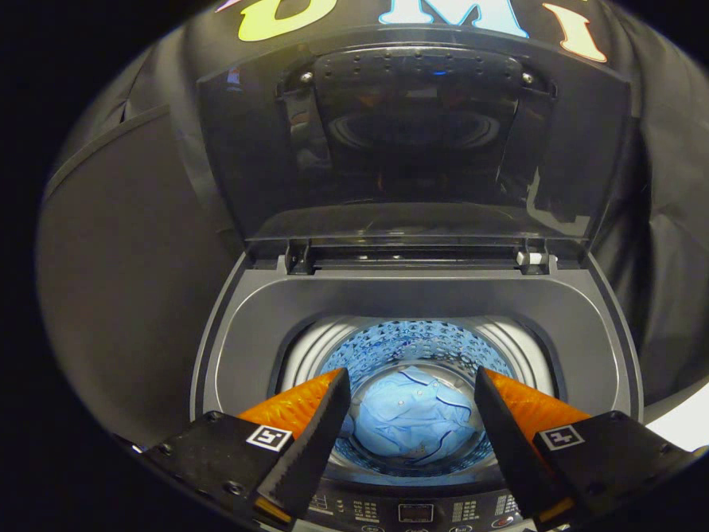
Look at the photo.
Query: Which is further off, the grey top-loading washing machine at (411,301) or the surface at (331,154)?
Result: The grey top-loading washing machine at (411,301).
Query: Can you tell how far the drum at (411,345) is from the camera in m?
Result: Approximately 0.222 metres.
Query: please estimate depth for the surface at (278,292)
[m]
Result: Approximately 0.232 metres.
